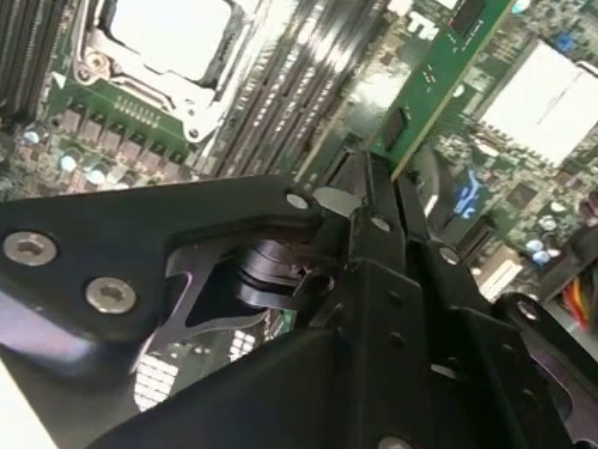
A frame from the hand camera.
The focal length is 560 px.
Q1. How far away does pixel (208, 190) sit from the point where this was shot, in cm? Round it. Don't use digits.
A1. Eleven centimetres

Q2. Which is nearest the camera out of pixel (54, 270) and pixel (472, 138)?
A2. Pixel (54, 270)

Q3. Pixel (508, 185) — depth, in cm? Round it. Don't use digits.
A3. Twenty-seven centimetres

Q4. Which object has the greater depth, pixel (131, 411) or pixel (135, 104)?
A4. Pixel (135, 104)

